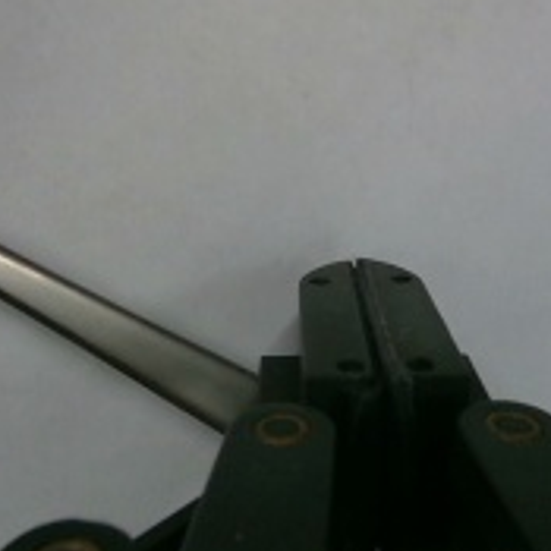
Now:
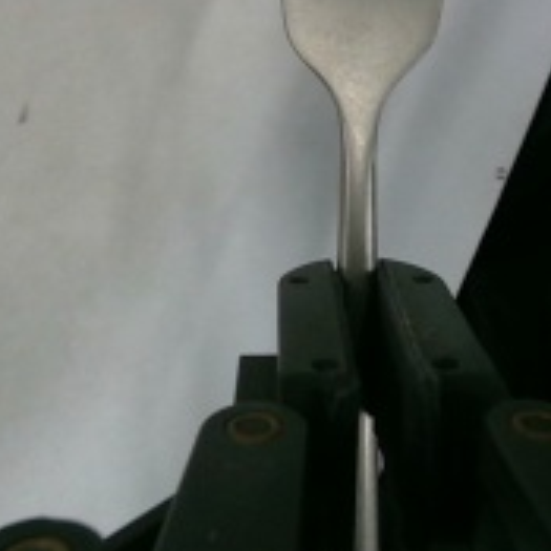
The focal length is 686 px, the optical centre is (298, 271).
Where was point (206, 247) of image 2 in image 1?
out of view
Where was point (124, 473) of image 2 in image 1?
[425, 246]
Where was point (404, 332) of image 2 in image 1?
on the gripper
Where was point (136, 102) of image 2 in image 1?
out of view
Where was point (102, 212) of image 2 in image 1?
out of view
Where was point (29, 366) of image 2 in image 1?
[371, 75]
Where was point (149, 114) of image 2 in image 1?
out of view
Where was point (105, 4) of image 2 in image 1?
out of view
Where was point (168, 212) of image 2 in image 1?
out of view
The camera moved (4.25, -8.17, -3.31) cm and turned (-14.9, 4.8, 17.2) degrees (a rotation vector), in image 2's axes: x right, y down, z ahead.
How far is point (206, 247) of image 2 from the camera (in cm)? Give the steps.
Match in image 1: out of view, so can't triangulate
Estimated depth ≈ 14.5 cm
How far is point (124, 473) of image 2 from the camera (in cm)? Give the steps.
Match in image 1: (425, 246)
Lens distortion: small
Corrected for the turn = (425, 246) rotated by (14.9, -4.8, -17.2) degrees = (331, 35)
Shift in y = 35 − 473 = -438 px
Pixels from centre = 35 − 271 = -236 px
Depth = (focal length × move down − pixels from centre × move ahead) ÷ shift = (686 × (-8.17) − (-236) × (-3.31)) ÷ (-438) = (-5604.62 − 781.16) ÷ (-438) = -6385.78 ÷ (-438) = 14.6 cm
